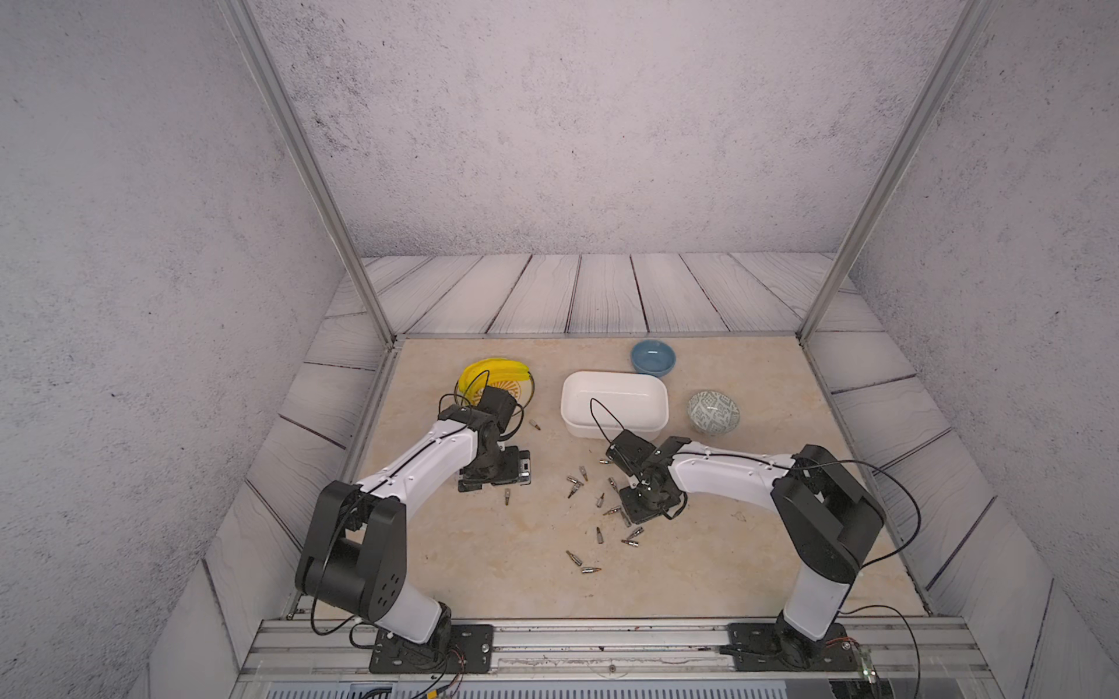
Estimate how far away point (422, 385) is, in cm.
113.1
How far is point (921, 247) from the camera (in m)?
0.858
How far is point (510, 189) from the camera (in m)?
0.956
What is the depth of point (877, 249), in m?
0.984
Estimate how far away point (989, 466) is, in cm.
72.3
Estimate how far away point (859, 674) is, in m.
0.720
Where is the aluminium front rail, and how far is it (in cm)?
(523, 648), 75.7 cm
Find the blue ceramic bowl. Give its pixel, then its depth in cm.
(657, 357), 115.1 cm
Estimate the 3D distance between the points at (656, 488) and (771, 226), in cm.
70.3
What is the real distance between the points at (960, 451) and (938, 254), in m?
0.360
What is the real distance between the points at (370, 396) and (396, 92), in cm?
70.8
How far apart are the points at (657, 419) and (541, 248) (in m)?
0.496
